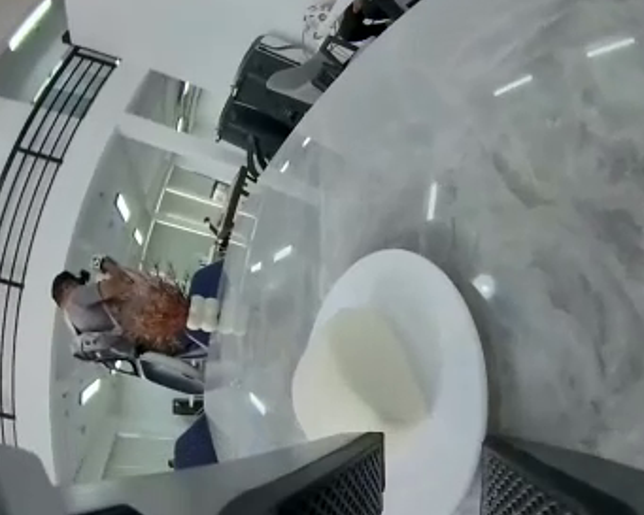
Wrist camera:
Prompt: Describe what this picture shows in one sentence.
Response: A gripper with dark textured jaws is close to a white plate holding a smooth cream-coloured object on a shiny grey marbled table, with chairs and a bright indoor space in the background.

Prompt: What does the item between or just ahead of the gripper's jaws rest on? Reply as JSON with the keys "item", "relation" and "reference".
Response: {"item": "cream-coloured object", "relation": "on", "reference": "white plate"}

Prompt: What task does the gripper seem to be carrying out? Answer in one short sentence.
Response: The gripper seems to be picking up or placing a cream-coloured object at a white plate.

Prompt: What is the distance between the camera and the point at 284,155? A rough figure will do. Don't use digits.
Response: Twenty-three inches

